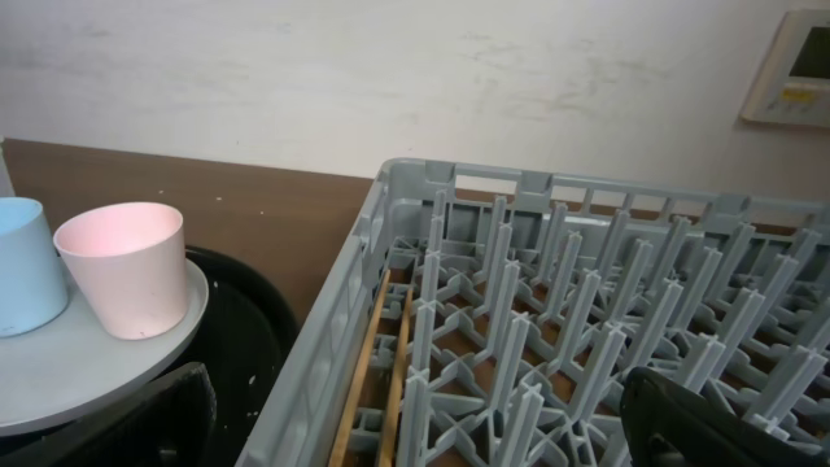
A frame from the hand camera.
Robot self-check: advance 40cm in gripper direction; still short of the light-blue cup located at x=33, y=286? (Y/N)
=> N
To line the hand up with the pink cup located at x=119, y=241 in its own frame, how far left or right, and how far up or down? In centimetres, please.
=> left 22.5cm, then down 6.9cm
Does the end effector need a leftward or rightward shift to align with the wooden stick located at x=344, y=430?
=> left
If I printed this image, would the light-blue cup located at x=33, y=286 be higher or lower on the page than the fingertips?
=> higher
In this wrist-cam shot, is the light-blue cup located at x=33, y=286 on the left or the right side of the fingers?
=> left
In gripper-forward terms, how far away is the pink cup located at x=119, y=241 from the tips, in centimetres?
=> 21.5cm
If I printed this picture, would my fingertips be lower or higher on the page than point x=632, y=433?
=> higher
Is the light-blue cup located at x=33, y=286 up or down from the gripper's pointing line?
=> down
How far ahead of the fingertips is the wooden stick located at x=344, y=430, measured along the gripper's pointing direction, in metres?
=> 0.105m
